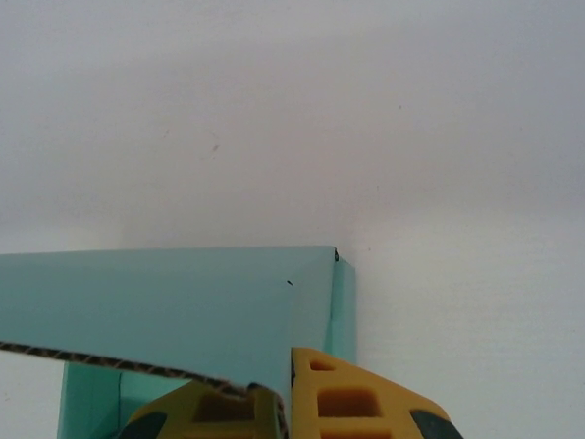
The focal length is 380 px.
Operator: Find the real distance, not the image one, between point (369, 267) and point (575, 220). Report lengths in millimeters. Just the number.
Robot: 108
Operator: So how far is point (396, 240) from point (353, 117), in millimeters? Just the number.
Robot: 78
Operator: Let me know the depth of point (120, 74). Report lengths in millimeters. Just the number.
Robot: 272
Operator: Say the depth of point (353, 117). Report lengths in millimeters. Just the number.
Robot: 231
